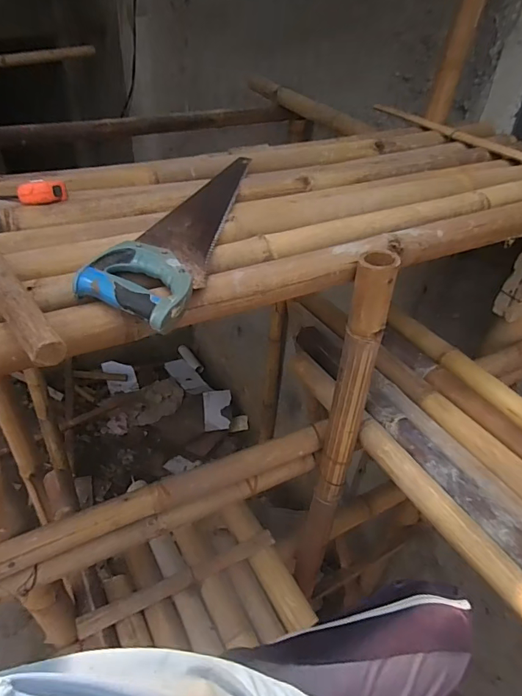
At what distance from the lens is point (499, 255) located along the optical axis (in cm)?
117.1

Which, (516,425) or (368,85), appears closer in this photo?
(516,425)

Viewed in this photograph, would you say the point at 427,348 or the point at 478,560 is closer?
the point at 478,560

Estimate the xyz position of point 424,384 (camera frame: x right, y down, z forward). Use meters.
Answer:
(0.315, 0.072, 0.910)

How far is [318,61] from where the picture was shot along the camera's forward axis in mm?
1732

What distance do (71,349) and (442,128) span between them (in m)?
1.05

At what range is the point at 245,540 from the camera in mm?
1065

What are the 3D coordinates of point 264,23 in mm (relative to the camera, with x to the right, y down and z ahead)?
(5, -1447, 2005)

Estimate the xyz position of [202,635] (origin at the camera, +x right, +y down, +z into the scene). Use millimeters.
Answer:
(-123, 588, 904)

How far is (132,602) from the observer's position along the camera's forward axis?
938mm

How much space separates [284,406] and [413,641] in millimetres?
2248

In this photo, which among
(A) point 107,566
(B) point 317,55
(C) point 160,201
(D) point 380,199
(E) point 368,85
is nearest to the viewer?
(C) point 160,201

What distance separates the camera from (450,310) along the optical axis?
1.40 m

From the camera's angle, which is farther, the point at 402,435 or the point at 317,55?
the point at 317,55

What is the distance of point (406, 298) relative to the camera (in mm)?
1530

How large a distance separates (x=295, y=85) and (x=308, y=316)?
1243 mm

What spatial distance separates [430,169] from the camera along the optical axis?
94.1 centimetres

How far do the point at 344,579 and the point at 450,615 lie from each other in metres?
1.68

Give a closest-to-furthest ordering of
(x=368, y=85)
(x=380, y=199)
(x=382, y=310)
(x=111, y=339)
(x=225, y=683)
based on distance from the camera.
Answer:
(x=225, y=683) → (x=111, y=339) → (x=382, y=310) → (x=380, y=199) → (x=368, y=85)

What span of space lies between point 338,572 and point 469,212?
70.47 inches

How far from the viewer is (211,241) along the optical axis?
0.59 metres

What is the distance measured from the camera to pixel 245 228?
25.71 inches

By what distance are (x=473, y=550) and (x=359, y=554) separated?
1.54 m
